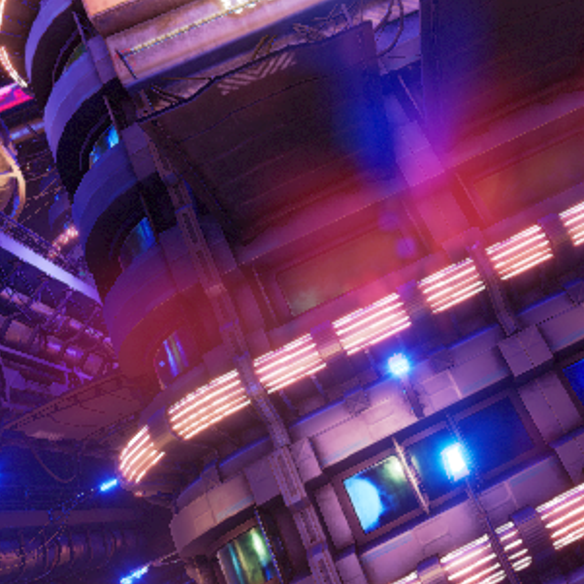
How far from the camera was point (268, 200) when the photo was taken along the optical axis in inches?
535

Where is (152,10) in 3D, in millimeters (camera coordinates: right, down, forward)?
(-3112, -6582, 15113)

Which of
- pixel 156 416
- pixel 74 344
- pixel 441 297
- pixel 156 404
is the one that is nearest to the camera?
pixel 441 297

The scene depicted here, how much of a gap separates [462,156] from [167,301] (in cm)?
725

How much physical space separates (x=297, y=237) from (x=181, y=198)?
114 inches

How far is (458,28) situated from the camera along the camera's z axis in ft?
35.6

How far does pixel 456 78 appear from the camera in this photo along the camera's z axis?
40.0 ft

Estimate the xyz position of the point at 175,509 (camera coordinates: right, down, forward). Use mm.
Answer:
(-2347, 4637, 14173)

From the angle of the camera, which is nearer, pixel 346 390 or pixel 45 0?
pixel 346 390

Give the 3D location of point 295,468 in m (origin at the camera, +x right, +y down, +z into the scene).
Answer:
(0.16, 3.30, 11.96)

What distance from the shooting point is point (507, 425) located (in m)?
12.1

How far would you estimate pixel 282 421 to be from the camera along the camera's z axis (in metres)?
12.3

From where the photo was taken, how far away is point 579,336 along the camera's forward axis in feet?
38.2

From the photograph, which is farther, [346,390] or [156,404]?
[156,404]

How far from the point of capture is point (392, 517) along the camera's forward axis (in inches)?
480

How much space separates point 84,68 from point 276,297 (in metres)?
8.03

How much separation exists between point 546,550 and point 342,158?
8515mm

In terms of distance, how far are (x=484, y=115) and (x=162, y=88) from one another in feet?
25.0

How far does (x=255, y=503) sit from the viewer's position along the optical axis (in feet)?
40.1

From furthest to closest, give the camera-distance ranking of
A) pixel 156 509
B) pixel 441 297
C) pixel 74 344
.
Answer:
pixel 156 509 > pixel 74 344 > pixel 441 297

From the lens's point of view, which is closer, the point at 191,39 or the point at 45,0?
the point at 191,39

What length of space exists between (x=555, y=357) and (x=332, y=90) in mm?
6813

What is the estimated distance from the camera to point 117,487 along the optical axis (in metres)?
40.4
